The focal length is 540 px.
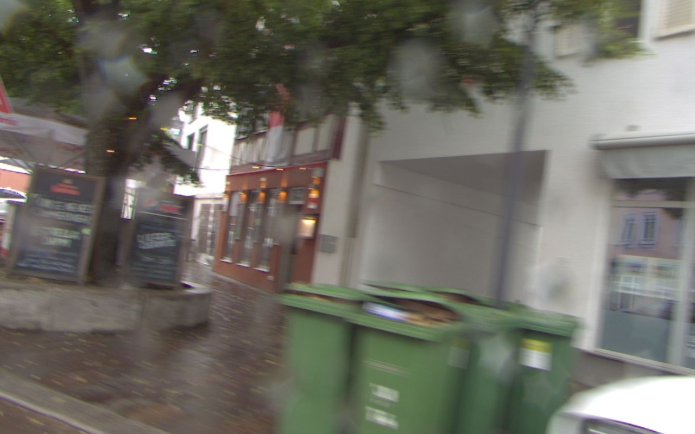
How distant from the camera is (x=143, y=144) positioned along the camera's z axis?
7956mm

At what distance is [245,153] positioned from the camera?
15.7 meters

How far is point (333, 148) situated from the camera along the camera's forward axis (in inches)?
445

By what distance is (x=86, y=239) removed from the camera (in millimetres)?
6903

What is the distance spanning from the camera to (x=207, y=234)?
20107 millimetres

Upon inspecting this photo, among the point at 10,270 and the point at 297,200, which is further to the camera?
the point at 297,200

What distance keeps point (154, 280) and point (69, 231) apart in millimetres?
1287

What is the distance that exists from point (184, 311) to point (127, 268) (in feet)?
3.71

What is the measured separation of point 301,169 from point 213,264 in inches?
229

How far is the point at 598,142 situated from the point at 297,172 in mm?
7211

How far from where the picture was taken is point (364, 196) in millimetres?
10983

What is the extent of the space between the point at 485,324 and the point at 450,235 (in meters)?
8.55

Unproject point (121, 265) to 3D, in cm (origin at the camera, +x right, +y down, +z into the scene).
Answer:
(-357, 75, 899)

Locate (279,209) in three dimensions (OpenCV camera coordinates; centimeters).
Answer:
(-157, -17, 1301)

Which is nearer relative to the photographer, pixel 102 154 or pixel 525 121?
pixel 525 121

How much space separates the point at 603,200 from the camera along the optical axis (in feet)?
22.6

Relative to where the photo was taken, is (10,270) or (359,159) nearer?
(10,270)

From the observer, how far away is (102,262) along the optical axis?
775 cm

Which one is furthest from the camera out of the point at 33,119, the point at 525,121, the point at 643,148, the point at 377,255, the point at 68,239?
the point at 377,255

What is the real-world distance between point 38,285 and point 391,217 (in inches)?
252

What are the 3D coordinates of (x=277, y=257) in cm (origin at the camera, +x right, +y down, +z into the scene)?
(-162, 93, 1280)

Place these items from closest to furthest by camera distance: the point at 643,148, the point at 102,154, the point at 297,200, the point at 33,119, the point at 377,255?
the point at 643,148, the point at 102,154, the point at 33,119, the point at 377,255, the point at 297,200

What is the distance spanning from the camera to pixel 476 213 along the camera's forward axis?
12.4m
